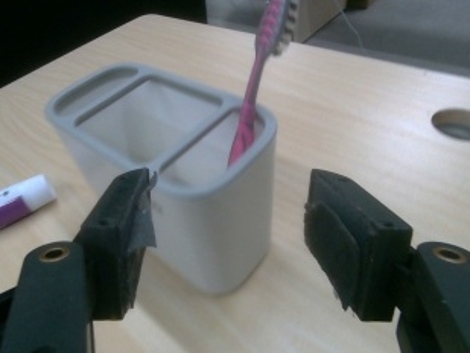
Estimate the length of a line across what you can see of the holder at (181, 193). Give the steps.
Actual size ≈ 17.4 cm
Edge pixels: (104, 69), (268, 242)
Size in pixels = sqrt((268 - 104)^2 + (242 - 69)^2) = 238 px
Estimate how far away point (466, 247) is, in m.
0.227
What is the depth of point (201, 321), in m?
0.218
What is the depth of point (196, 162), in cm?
20.6
